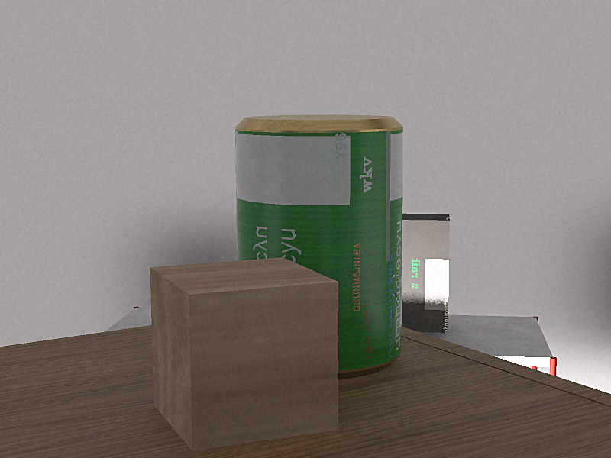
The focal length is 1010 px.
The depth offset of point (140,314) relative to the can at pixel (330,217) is 46 in.
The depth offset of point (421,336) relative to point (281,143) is 3 in.
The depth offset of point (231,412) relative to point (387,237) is -3 in.
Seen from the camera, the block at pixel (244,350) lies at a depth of 14 in.
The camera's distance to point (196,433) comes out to 14 in.
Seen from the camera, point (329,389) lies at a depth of 14 in.
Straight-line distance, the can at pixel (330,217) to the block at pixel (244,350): 3 in.
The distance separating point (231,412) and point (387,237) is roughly 5 in.
